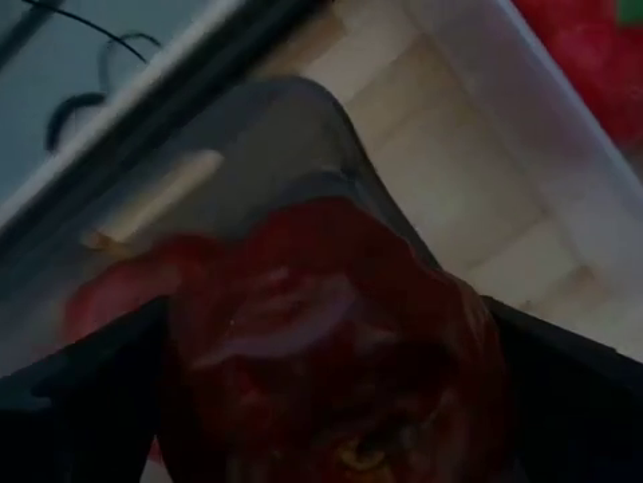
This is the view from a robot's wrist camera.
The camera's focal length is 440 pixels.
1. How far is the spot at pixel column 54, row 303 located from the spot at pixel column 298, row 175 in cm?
13.8 centimeters.
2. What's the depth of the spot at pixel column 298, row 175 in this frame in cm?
19.0 centimeters.
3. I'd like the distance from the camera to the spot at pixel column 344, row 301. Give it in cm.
7.0 centimeters.
